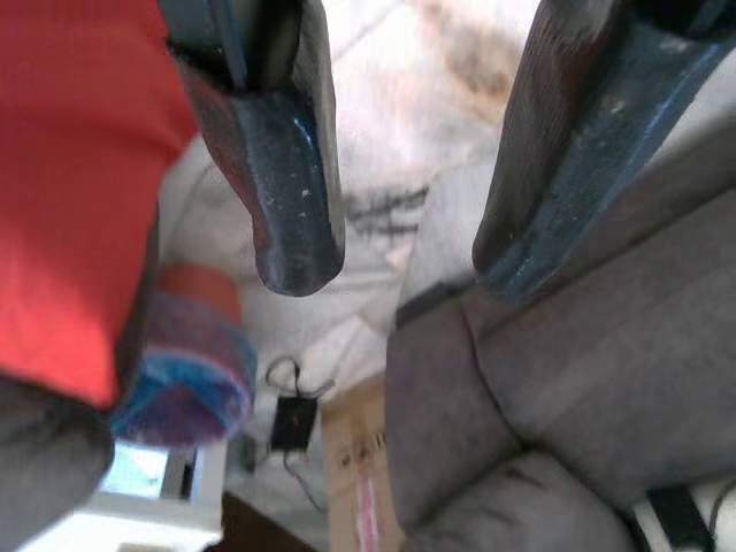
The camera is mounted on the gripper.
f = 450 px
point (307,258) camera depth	3 inches
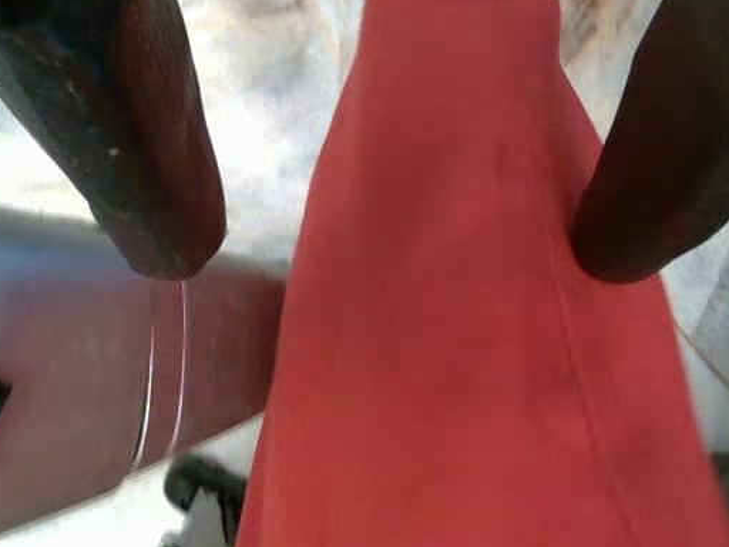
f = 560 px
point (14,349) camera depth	5 inches
